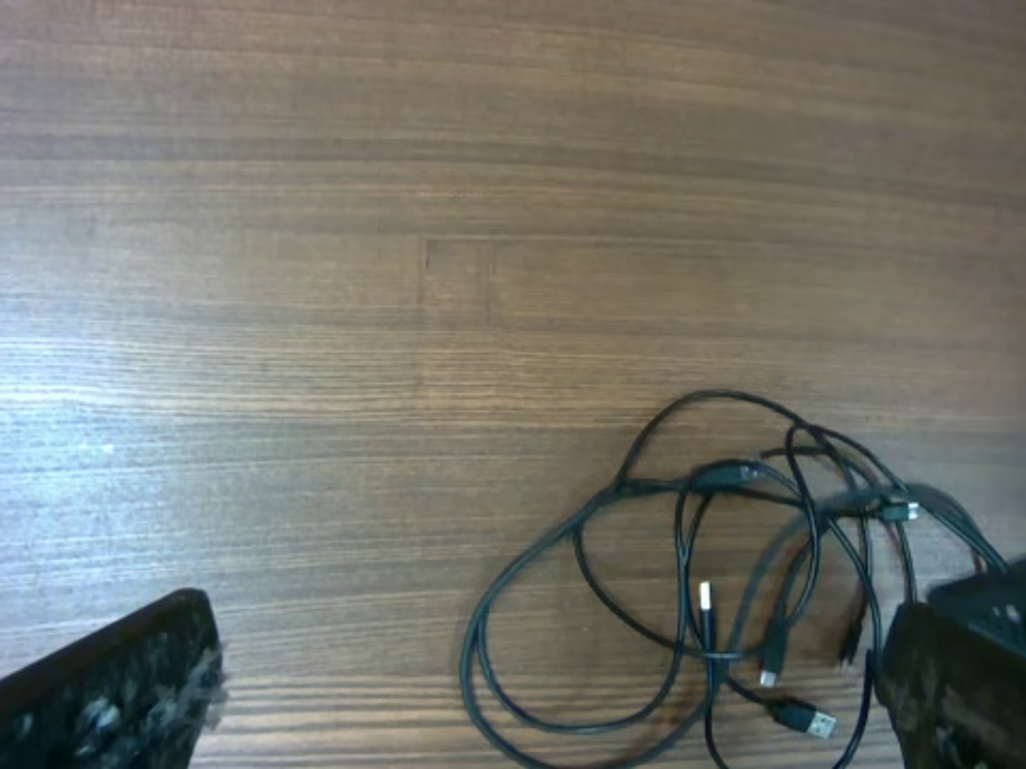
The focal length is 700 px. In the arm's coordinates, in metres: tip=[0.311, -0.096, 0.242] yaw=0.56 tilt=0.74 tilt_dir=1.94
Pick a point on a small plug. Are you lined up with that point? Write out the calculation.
Small plug: pixel (798, 714)
Where the gripper would land if lowered straight down: (465, 587)
Offset right in the image ≈ 0.168 m
Offset up in the image ≈ -0.061 m
Image right, in the arm's axes = (cos(yaw), sin(yaw)) = (cos(0.56), sin(0.56)) = (0.847, 0.531)
Image up, in the arm's axes = (-sin(yaw), cos(yaw)) = (-0.531, 0.847)
Move = offset right · image right + offset up · image up = 0.168 · (0.847, 0.531) + (-0.061) · (-0.531, 0.847) = (0.175, 0.038) m
New position = tip + move = (0.311, -0.096) + (0.175, 0.038) = (0.486, -0.058) m
Length of the move = √(0.175² + 0.038²) = 0.179 m
Lined up (within 0.02 m)? 0.179 ≥ 0.02, so no
